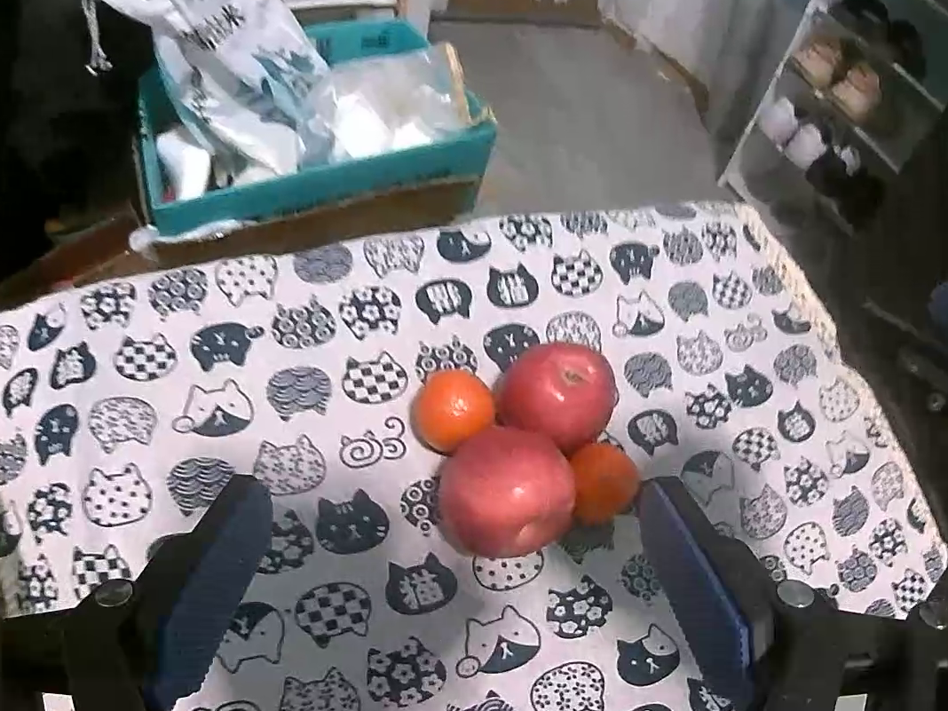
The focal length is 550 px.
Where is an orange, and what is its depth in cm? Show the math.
Position in the image: (454, 406)
Edges: (414, 431), (484, 384)
Apparent size = √((484 − 414)² + (431 − 384)²) = 84 px
Real size ≈ 4.8 cm
Depth = focal length × real size / apparent size = 550 × 4.8 / 84 = 31.4 cm
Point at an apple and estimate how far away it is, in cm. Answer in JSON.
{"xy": [508, 485], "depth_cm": 25.4}
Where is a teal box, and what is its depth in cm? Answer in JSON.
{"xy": [458, 157], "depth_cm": 53.7}
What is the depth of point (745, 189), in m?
1.16
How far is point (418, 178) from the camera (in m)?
0.53
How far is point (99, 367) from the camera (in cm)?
29.0
